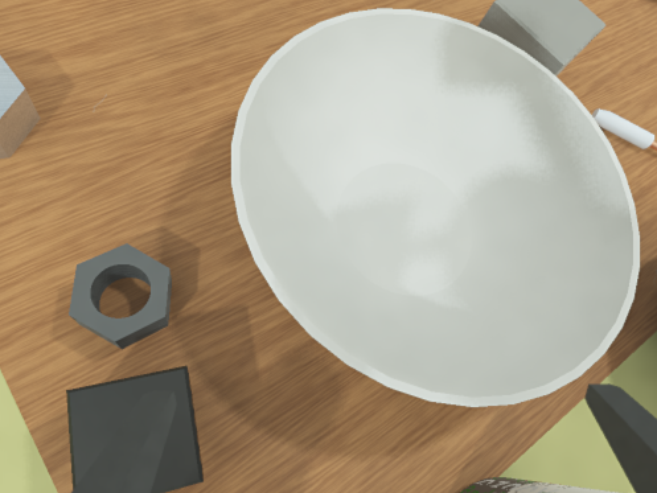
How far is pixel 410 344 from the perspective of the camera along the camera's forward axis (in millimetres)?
196

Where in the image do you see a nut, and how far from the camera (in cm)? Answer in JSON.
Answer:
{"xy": [110, 272], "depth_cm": 18.2}

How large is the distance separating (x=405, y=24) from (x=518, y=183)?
0.307ft

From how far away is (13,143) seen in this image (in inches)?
7.80

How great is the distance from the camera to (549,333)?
195mm

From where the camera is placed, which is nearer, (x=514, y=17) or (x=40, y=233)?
(x=40, y=233)

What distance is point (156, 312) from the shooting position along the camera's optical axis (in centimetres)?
17.5

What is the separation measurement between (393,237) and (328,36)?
0.303ft

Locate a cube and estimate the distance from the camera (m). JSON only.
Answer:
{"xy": [543, 25], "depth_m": 0.239}

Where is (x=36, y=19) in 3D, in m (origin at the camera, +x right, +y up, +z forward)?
(-0.137, 0.106, 0.226)

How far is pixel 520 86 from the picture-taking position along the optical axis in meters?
0.229

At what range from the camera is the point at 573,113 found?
220 millimetres

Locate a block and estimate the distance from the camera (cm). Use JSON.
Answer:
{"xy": [111, 409], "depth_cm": 14.5}

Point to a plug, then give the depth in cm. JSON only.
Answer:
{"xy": [628, 131], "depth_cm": 28.5}

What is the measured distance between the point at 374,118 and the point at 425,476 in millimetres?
163

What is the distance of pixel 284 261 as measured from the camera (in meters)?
0.187

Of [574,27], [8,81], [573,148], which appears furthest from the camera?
[574,27]

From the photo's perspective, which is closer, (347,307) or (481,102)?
(347,307)

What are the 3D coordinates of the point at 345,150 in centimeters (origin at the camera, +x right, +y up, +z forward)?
(0.8, 4.7, 23.3)

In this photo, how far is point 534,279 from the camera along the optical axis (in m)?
0.219

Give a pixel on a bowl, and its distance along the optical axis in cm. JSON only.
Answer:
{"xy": [435, 208], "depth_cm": 23.7}

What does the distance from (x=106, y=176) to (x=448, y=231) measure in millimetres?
158
